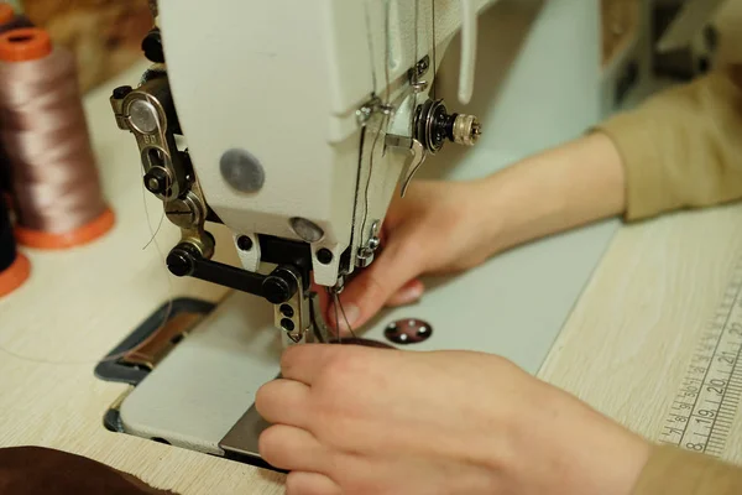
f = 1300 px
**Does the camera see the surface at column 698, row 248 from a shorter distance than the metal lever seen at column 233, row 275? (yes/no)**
no

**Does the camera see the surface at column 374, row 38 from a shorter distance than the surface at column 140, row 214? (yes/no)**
yes

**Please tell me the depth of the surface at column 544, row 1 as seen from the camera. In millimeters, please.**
about 875 mm

